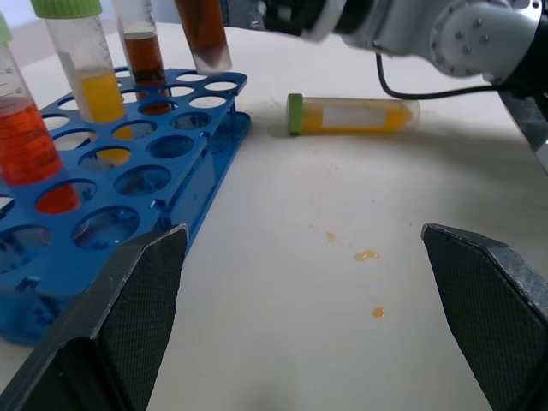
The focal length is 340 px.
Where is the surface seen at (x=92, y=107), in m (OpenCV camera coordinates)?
(-0.121, -0.066, 0.223)

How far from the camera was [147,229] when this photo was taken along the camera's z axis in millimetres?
148

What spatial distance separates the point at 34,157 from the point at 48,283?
8.2 cm

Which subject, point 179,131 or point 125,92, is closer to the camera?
point 179,131

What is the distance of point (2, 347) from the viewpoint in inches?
6.00

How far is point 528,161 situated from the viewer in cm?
27.6

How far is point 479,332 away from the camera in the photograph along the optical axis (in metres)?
0.07

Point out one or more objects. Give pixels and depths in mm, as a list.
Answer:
- dark brown tube (144, 53): 272 mm

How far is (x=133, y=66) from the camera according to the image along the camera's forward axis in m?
0.28

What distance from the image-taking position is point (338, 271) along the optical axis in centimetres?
18.5

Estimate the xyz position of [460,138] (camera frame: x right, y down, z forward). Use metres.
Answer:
(0.171, -0.063, 0.309)

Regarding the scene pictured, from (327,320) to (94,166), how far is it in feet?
0.52

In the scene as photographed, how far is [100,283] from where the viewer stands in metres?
0.07

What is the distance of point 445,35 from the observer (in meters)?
0.24

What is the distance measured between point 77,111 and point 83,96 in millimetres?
32

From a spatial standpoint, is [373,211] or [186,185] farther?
[373,211]

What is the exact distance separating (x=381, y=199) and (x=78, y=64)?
214 millimetres
